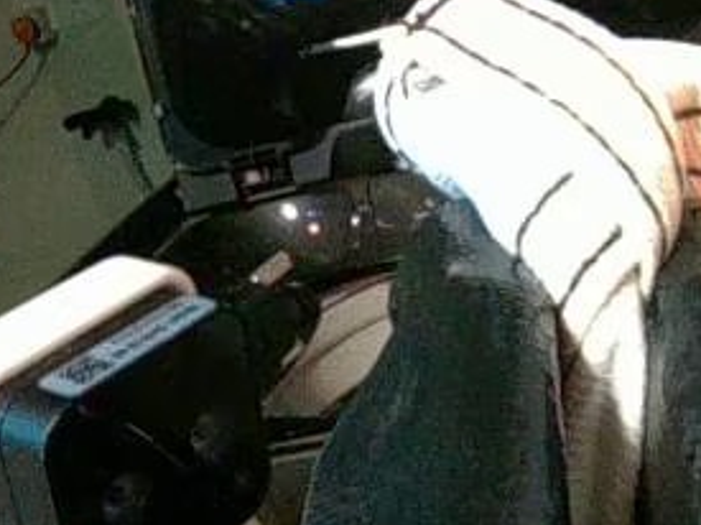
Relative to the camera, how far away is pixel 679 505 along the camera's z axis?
0.06m

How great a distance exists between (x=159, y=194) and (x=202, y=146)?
14.1cm

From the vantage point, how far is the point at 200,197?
0.83m

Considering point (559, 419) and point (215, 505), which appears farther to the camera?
point (215, 505)

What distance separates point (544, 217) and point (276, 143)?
2.427ft

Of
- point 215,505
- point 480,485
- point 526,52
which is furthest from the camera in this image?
point 215,505

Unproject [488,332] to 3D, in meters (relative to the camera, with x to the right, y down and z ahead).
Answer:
(0.010, 0.005, 0.072)

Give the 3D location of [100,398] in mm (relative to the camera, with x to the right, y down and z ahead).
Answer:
(-33, 18, 147)

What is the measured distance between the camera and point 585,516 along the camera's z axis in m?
0.07

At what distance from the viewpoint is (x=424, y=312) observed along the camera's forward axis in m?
0.08

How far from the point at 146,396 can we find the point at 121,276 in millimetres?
24

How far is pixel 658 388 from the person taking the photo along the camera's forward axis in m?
0.07

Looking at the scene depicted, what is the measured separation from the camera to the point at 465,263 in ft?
0.26

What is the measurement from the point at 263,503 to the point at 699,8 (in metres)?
0.63

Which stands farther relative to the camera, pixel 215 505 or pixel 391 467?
pixel 215 505

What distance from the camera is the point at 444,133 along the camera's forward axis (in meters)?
0.09

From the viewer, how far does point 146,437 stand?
0.15 metres

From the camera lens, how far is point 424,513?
6.2 centimetres

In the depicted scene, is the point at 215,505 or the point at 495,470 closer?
the point at 495,470

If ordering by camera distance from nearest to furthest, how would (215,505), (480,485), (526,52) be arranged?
(480,485) → (526,52) → (215,505)

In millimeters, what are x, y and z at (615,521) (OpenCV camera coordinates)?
(20, 19, 75)
